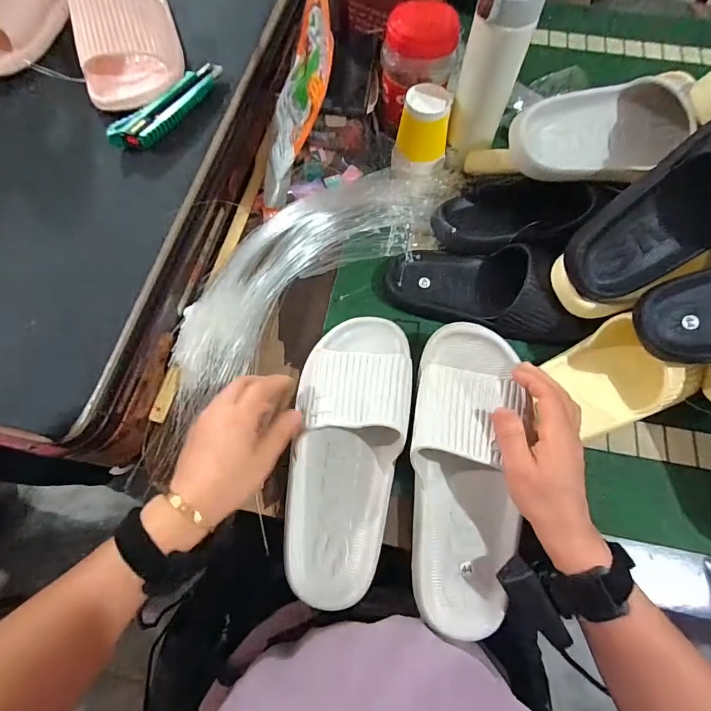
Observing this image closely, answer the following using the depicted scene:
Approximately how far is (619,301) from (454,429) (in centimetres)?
22.2

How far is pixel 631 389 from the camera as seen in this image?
0.438 m

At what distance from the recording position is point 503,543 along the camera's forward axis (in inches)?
15.22

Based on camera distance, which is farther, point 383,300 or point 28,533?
point 28,533

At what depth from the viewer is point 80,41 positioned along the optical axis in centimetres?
44.9

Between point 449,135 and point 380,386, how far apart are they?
0.365 meters

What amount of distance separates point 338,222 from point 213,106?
0.621 feet

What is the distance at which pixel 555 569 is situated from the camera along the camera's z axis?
34.6 centimetres

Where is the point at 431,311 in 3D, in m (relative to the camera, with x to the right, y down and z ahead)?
(0.090, -0.052, 0.491)

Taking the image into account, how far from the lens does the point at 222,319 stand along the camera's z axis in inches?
18.54

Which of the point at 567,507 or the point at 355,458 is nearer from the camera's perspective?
the point at 567,507

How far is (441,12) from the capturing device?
1.614ft

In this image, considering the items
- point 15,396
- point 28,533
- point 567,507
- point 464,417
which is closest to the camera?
point 567,507

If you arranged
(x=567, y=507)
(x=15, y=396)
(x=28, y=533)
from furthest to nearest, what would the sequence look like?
(x=28, y=533) → (x=15, y=396) → (x=567, y=507)

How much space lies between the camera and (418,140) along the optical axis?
21.08 inches

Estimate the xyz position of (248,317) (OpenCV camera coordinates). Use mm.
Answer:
(-124, -44, 481)

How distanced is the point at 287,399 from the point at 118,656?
0.969m

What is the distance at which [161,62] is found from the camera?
48.2 centimetres

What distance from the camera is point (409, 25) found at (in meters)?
0.490

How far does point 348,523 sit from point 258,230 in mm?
359

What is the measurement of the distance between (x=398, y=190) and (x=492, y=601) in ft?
1.548

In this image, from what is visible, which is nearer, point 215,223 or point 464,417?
point 464,417

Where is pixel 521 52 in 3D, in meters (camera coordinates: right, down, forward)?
(0.179, -0.326, 0.444)
